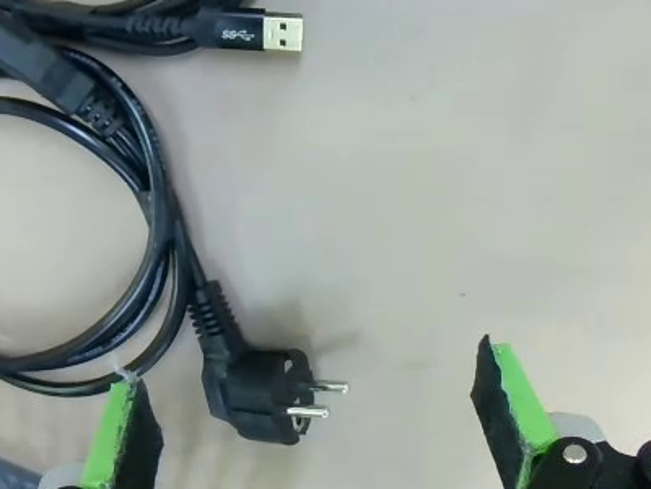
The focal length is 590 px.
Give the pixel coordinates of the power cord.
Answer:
(168, 240)

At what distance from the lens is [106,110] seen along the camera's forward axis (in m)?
0.190

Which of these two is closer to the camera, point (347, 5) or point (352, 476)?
point (347, 5)

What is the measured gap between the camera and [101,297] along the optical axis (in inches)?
9.22

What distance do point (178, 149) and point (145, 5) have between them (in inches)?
2.13

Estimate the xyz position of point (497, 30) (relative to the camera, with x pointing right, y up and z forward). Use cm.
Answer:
(6.0, 7.4, 19.1)

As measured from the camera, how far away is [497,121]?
202 millimetres

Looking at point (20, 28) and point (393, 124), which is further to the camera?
point (393, 124)

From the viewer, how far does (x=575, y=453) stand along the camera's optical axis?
0.100 metres

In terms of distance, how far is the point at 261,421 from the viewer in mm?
215

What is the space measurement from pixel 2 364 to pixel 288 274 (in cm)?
13.6

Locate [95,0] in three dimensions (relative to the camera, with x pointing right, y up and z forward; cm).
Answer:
(-8.5, 8.9, 19.3)

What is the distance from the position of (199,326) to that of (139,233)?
0.043m

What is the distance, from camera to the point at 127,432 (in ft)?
0.390

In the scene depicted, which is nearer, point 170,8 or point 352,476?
point 170,8

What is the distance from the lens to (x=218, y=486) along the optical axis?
0.265 metres

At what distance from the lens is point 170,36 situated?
18.2 cm

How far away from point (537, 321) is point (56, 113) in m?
0.200
